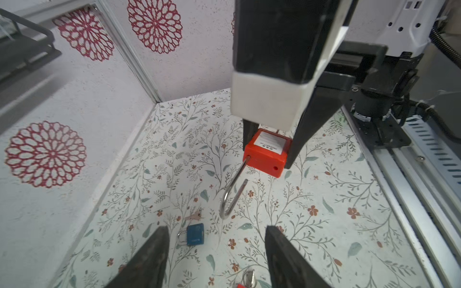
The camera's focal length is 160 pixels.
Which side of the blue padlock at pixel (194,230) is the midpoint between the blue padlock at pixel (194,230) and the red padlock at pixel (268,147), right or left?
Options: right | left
right
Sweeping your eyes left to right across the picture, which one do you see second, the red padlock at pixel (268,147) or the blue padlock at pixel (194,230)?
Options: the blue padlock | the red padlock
the red padlock
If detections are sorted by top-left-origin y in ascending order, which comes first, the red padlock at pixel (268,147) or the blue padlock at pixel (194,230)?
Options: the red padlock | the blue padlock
the red padlock
